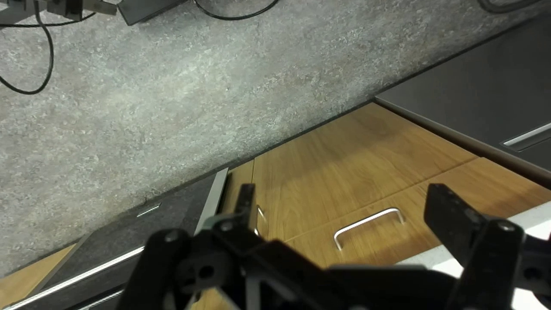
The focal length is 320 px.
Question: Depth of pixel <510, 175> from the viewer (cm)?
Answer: 44.2 cm

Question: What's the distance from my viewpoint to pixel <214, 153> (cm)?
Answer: 124.2 cm

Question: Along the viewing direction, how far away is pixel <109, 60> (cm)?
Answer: 112.0 cm

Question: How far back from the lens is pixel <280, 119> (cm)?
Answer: 120.3 cm

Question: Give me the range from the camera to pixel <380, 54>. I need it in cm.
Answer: 112.8 cm

